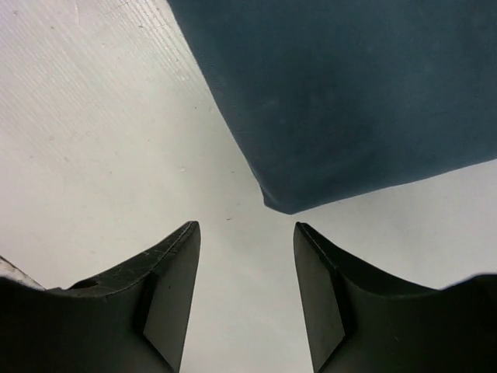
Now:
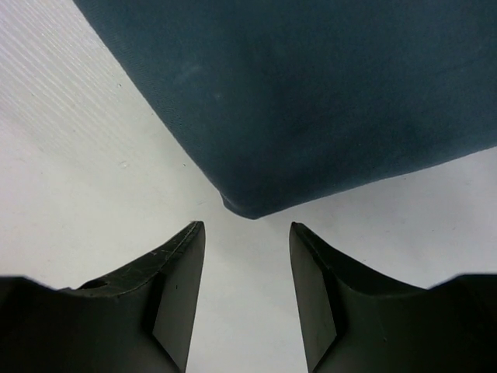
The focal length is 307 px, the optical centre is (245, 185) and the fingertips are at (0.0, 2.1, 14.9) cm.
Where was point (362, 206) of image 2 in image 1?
[371, 209]
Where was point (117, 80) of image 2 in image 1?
[194, 104]
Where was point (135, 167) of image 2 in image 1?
[192, 171]
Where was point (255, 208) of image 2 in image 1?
[293, 205]
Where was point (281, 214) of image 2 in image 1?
[314, 210]
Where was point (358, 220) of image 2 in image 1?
[367, 220]
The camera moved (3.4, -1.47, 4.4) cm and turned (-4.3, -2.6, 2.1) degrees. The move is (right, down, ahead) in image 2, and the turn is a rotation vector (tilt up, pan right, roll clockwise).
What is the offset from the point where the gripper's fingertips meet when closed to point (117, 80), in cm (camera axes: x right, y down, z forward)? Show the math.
Same point in image 1: (194, 104)
Lens distortion: small
With the camera's turn undone = (194, 104) rotated by (4.3, 2.6, -2.1) degrees = (204, 81)
Disparity in x = 204 - 117 = 87 px
Pixels from centre = 204 - 245 = -41 px
Depth = (focal length · move right - pixels from centre · move ahead) / disparity = (307 · 3.4 - (-41) · 4.4) / 87 = (1043.8 - (-180.4)) / 87 = 1224.2 / 87 = 14.1 cm
Right of the camera = (x - centre x) · depth / focal length = (117 - 245) · 14.1 / 307 = -5.9 cm
Down from the camera = (y - centre y) · depth / focal length = (80 - 185) · 14.1 / 307 = -4.8 cm
Offset = (right, down, depth) - fingertips = (-5.9, -4.8, 14.1) - (0.0, 2.1, 14.9) = (-5.9, -6.9, -0.8) cm
Is that point where the fingertips would close? no
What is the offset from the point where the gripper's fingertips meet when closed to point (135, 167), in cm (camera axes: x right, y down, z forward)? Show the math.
Same point in image 1: (192, 171)
Lens distortion: small
With the camera's turn undone = (192, 171) rotated by (4.3, 2.6, -2.1) degrees = (205, 150)
Disparity in x = 205 - 135 = 70 px
Pixels from centre = 205 - 245 = -40 px
Depth = (focal length · move right - pixels from centre · move ahead) / disparity = (307 · 3.4 - (-40) · 4.4) / 70 = (1043.8 - (-176)) / 70 = 1219.8 / 70 = 17.4 cm
Right of the camera = (x - centre x) · depth / focal length = (135 - 245) · 17.4 / 307 = -6.2 cm
Down from the camera = (y - centre y) · depth / focal length = (167 - 185) · 17.4 / 307 = -1.0 cm
Offset = (right, down, depth) - fingertips = (-6.2, -1.0, 17.4) - (0.0, 2.1, 14.9) = (-6.2, -3.1, 2.5) cm
Is that point where the fingertips would close? no
